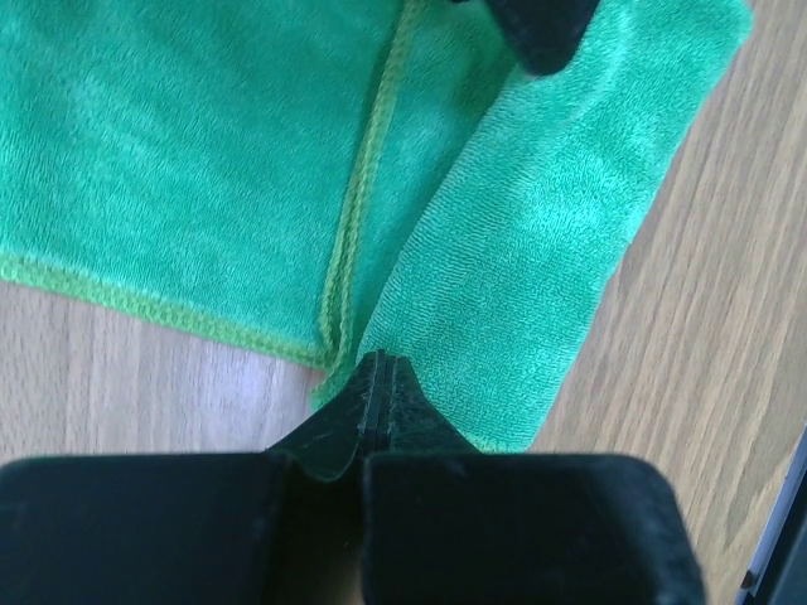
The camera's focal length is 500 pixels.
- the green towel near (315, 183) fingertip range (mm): 62
